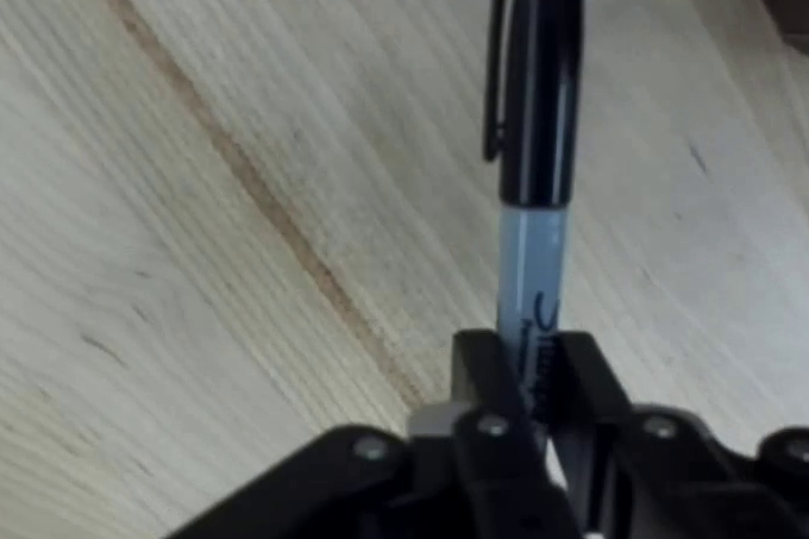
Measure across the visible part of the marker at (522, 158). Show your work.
Real size ≈ 1.7 cm
Endpoints: (484, 156), (574, 161)
Size in pixels = √((574 − 484)² + (161 − 156)²) = 90 px
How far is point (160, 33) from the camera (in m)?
0.182
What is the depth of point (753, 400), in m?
0.222
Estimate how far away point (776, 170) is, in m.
0.207
